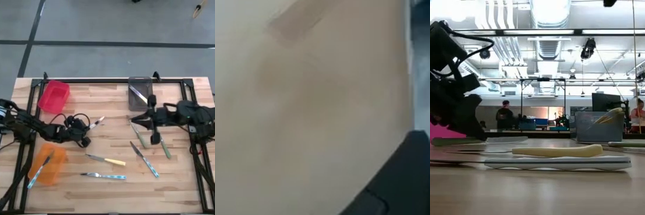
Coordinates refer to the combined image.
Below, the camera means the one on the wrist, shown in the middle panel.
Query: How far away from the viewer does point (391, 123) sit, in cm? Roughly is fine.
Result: 12 cm.
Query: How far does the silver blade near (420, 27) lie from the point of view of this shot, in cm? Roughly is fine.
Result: 13 cm.
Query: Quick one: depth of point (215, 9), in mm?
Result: 149 mm.
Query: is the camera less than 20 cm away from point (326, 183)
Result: Yes.
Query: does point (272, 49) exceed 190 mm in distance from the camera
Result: No.
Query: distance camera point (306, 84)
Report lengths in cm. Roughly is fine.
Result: 13 cm.
